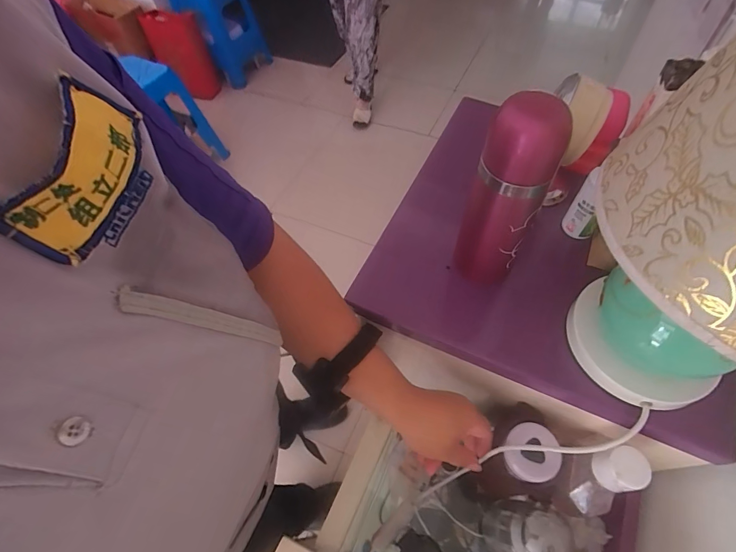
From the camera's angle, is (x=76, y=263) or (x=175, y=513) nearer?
(x=76, y=263)

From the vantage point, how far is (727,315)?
0.17m

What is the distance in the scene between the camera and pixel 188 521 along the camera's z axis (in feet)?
0.67

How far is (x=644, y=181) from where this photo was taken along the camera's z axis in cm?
20.0

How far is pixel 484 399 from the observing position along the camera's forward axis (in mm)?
474

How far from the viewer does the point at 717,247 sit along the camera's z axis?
16.5cm

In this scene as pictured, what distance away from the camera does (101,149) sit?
178 mm

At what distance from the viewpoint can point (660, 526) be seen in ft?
1.28

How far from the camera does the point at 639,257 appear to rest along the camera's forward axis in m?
0.20

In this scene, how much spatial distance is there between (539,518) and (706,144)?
38.2 centimetres

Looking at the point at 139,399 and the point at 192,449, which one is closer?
the point at 139,399

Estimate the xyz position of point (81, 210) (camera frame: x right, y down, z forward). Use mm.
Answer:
(-123, -28, 175)

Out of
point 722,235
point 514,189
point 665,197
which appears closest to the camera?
point 722,235

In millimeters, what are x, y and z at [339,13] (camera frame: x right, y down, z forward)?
(-131, -1358, 1987)

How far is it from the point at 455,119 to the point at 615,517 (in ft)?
1.86

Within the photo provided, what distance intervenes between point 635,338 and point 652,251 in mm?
162

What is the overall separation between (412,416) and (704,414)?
26.5 cm

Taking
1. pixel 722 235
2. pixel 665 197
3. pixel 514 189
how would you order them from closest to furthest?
1. pixel 722 235
2. pixel 665 197
3. pixel 514 189

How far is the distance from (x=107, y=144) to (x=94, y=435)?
127mm

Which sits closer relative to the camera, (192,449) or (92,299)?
(92,299)

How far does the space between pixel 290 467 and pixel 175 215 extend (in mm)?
1125

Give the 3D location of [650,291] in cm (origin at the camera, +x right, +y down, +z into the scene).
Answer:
(15.7, 0.9, 19.6)

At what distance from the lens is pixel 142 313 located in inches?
7.59
